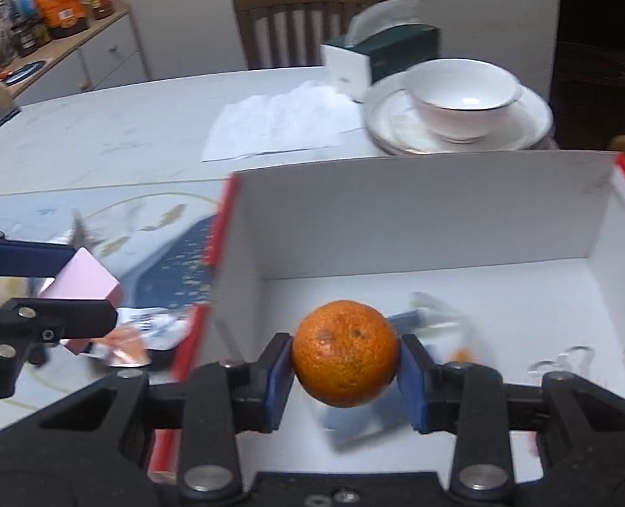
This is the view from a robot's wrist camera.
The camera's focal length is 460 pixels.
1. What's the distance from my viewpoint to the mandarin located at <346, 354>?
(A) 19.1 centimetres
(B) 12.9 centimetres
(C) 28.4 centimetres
(B)
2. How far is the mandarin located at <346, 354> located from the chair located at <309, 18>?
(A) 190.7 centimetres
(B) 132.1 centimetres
(B)
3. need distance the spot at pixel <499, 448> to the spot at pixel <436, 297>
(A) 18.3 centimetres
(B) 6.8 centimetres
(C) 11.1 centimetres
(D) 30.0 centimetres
(D)
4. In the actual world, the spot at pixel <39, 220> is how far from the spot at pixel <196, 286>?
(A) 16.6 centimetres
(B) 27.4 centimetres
(B)
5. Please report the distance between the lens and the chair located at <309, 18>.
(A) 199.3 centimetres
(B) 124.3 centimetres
(B)
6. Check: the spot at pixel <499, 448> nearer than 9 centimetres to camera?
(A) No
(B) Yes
(B)
